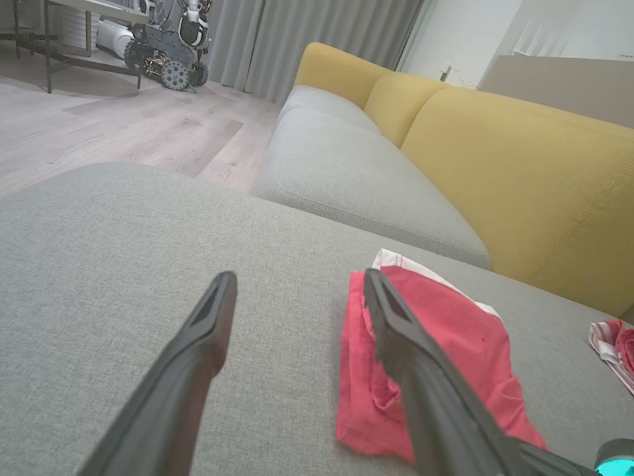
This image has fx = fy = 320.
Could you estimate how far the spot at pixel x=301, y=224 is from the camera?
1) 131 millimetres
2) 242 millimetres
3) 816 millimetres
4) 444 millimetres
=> 4) 444 millimetres
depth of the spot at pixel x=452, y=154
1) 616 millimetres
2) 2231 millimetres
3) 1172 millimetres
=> 3) 1172 millimetres
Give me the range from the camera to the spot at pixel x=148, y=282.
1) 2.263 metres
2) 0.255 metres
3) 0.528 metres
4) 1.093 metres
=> 2) 0.255 metres
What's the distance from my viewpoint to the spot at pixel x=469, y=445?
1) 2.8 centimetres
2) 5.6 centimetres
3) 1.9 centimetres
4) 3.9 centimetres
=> 2) 5.6 centimetres
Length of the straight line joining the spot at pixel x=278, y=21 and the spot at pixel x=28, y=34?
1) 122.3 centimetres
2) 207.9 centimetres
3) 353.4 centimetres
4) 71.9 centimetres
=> 2) 207.9 centimetres
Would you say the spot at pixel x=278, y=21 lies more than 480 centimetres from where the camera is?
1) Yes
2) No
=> 2) No
